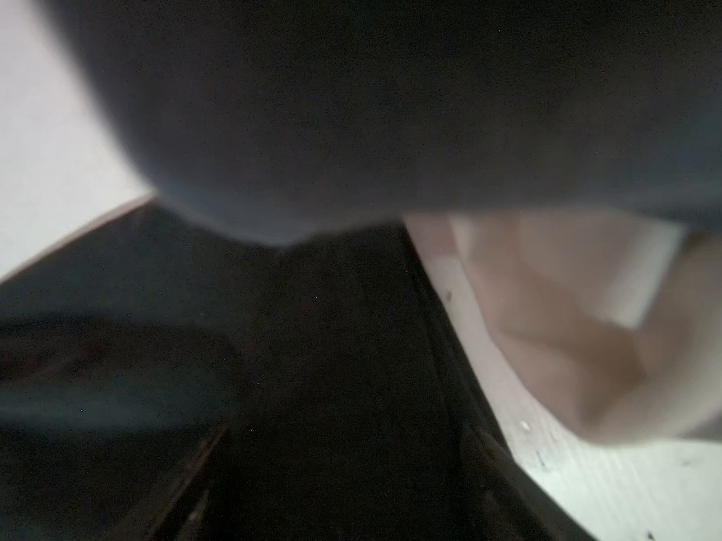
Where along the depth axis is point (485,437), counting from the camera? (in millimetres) 87
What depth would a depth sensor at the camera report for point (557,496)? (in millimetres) 106
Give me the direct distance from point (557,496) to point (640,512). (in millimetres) 26
